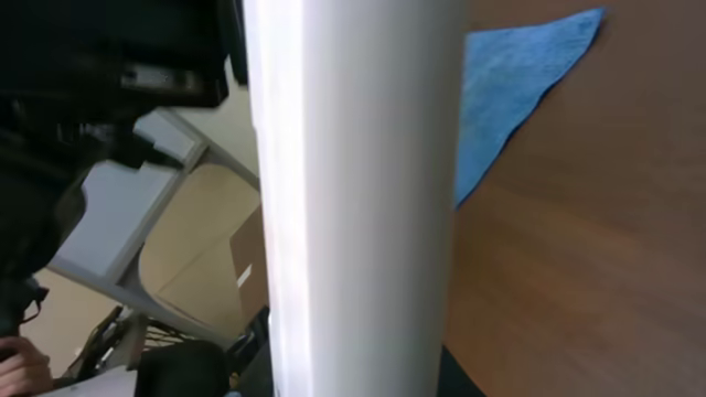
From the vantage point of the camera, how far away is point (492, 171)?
0.408 meters

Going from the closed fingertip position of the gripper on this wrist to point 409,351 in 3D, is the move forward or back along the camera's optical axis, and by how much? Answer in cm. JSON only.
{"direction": "back", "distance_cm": 4.7}

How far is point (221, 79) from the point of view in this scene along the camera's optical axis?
181 millimetres

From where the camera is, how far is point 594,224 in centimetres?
29.3

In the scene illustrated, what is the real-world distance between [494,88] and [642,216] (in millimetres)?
279

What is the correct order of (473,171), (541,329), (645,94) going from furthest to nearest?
(473,171) > (645,94) > (541,329)

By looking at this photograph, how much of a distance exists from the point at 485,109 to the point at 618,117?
16.7 centimetres

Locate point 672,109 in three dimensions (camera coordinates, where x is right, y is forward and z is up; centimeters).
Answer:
(27.4, 30.6, 7.8)

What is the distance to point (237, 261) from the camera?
2.488 ft

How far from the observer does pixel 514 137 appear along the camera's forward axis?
0.415m

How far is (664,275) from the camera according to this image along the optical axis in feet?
0.790

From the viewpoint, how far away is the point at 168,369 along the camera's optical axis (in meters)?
0.297

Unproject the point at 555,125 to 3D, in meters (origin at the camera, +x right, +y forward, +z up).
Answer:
(0.219, 0.385, 0.082)

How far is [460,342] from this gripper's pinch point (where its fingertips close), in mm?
250

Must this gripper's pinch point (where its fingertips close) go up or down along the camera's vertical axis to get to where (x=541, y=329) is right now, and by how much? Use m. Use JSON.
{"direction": "down", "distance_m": 0.067}

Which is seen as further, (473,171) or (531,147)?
(473,171)

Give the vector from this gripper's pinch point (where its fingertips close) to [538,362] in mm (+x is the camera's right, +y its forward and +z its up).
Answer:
(137, 162, -87)

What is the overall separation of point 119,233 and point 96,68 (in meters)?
1.201

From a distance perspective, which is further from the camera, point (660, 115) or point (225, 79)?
point (660, 115)

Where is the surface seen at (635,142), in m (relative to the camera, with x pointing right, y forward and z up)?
(0.247, 0.310, 0.051)

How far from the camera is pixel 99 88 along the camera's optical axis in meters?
0.147

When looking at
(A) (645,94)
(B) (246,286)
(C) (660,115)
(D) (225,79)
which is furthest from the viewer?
(B) (246,286)

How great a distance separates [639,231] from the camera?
0.267 meters

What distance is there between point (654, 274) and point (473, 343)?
0.455 feet

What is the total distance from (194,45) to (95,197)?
119.9 centimetres

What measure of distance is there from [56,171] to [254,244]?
0.558 metres

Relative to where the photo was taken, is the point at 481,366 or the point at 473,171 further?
the point at 473,171
